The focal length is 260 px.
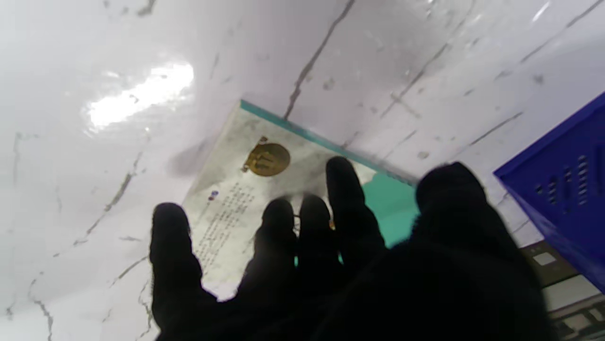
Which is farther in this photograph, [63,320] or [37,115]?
[63,320]

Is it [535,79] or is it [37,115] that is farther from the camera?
[535,79]

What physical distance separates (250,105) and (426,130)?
12.4cm

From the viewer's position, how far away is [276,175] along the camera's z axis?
16.5 cm

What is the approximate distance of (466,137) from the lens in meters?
0.194

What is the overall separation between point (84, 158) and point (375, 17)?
16.0 cm

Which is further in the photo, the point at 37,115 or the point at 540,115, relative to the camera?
the point at 540,115

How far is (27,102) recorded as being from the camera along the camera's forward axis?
0.108m

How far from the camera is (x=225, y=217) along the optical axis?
174 mm

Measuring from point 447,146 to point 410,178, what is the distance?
0.117ft

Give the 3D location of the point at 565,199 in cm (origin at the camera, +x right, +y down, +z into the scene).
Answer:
(21.2, 2.2, 19.8)

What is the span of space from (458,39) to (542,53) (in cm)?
7.4

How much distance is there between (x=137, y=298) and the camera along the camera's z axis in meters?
0.197

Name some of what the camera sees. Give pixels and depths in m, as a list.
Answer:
- teal book [241, 189]: 0.164 m

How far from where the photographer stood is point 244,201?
0.559ft

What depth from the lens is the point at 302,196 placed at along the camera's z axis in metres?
0.179

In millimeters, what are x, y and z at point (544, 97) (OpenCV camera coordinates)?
(190, -55, 192)

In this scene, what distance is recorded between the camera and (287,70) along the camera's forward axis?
0.130m
